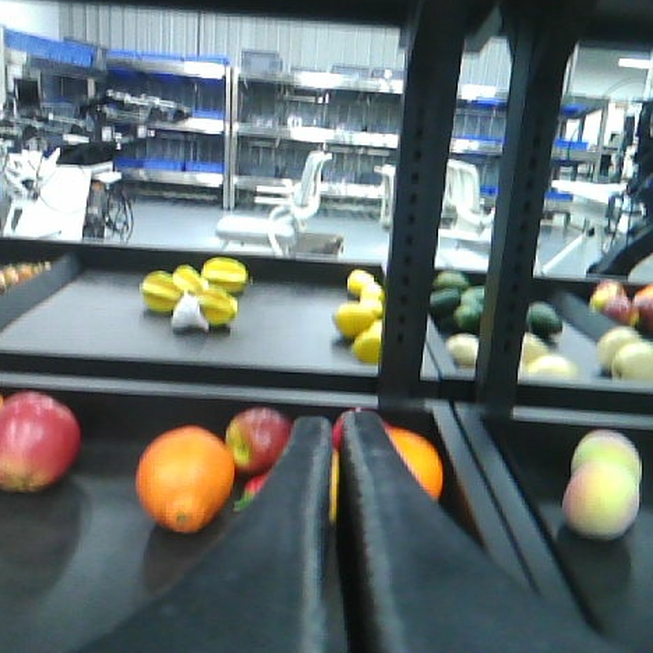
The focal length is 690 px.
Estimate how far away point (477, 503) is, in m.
0.649
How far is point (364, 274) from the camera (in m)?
1.576
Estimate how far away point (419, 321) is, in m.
0.850
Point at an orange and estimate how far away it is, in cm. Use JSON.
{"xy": [183, 476], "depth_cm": 65.5}
